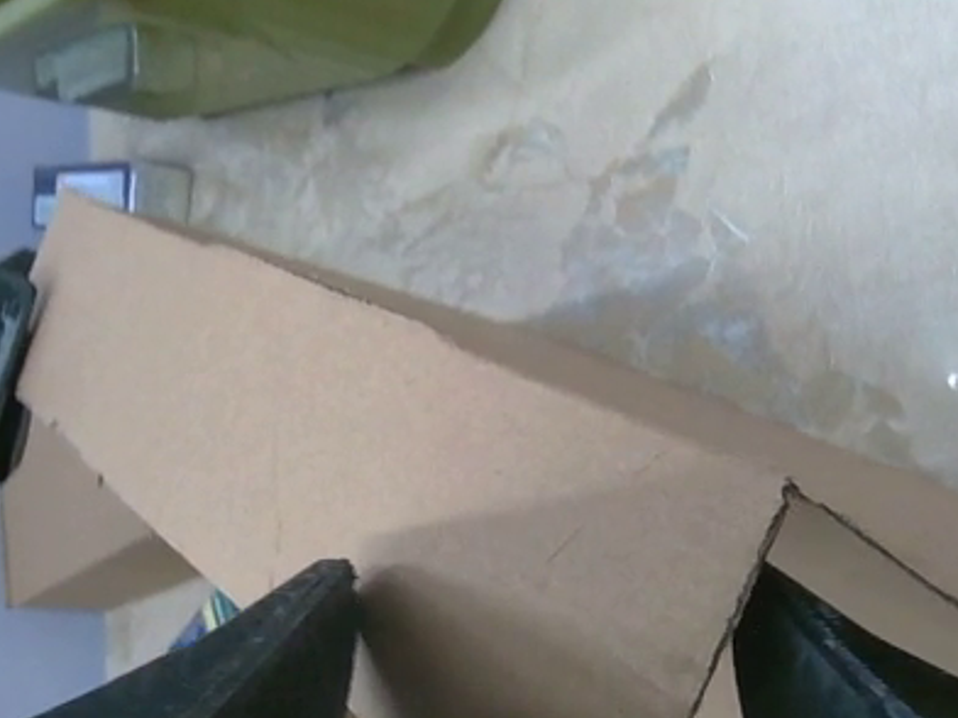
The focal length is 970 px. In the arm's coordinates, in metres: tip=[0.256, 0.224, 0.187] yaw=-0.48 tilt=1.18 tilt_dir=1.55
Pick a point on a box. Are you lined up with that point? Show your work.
Box: pixel (558, 523)
Going straight down, the gripper lands at: (538, 582)
Error right in the picture ≈ 0.018 m
Error up in the picture ≈ 0.008 m
Picture right, in the arm's axes = (cos(yaw), sin(yaw)) = (cos(-0.48), sin(-0.48)) = (0.887, -0.462)
Picture up, in the arm's axes = (-sin(yaw), cos(yaw)) = (0.462, 0.887)
Move = error right · picture right + error up · picture up = 0.018 · (0.887, -0.462) + 0.008 · (0.462, 0.887) = (0.020, -0.001) m
New position = tip + move = (0.256, 0.224) + (0.020, -0.001) = (0.276, 0.223) m
Distance to move = √(0.020² + (-0.001)²) = 0.02002 m
Lined up (within 0.02 m)? 0.02002 ≥ 0.02, so no
